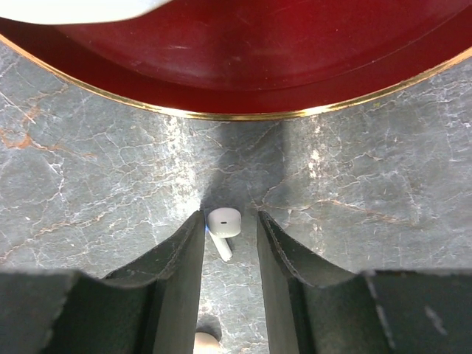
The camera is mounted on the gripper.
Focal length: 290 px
(1) Say whether the red tray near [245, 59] is less than 3.3 cm from the pincer tips.
Solution: No
